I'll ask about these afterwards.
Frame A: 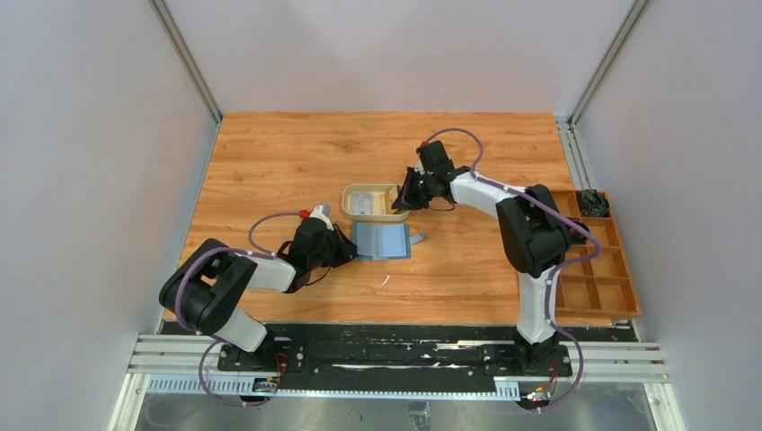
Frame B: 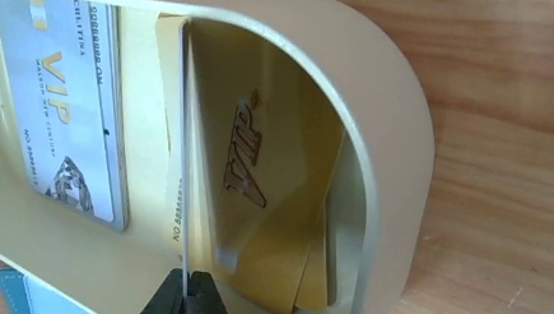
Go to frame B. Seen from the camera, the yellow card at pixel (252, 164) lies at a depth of 6 in.
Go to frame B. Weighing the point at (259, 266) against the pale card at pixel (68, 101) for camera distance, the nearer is the point at (259, 266).
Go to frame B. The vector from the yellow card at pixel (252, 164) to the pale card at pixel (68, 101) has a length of 3 in.
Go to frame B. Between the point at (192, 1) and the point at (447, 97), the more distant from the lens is the point at (447, 97).
